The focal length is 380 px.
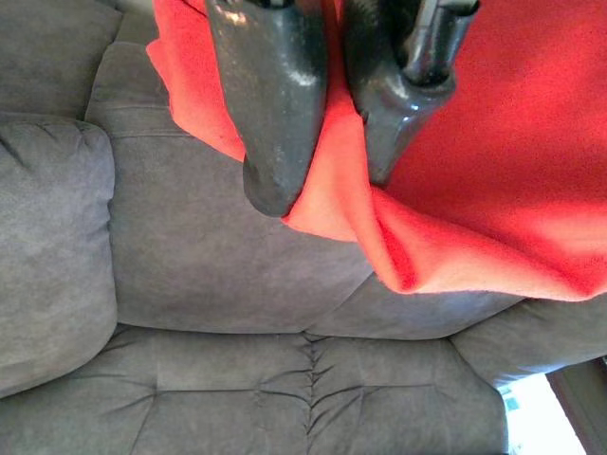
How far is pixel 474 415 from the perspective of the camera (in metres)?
1.067

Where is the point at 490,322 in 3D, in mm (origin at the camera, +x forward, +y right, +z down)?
(1035, 510, 270)

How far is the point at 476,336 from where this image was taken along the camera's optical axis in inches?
42.24

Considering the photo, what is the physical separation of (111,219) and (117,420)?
0.465m

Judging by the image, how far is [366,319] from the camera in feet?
2.944

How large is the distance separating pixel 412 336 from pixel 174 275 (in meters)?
0.686

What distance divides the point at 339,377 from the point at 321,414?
9.8 cm

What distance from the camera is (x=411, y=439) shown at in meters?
0.984

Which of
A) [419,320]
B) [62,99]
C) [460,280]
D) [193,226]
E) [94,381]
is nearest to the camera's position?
[460,280]

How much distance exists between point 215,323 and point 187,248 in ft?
0.981

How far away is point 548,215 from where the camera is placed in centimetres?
8.8

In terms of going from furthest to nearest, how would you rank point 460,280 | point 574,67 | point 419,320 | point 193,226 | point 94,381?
point 419,320, point 94,381, point 193,226, point 574,67, point 460,280

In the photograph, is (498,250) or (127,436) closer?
(498,250)

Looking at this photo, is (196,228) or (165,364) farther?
(165,364)

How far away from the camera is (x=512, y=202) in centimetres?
9.1

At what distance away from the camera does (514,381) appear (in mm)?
1121

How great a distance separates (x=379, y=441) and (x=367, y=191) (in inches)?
42.08

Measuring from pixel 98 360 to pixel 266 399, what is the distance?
0.376 meters

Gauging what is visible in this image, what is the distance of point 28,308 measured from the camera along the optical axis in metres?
0.489

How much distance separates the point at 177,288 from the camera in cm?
65.9

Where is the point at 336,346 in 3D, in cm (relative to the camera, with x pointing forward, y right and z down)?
(99.3, 7.9, 32.1)

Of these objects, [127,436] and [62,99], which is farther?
[127,436]

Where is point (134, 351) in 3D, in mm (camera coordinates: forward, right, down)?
(783, -361, 264)
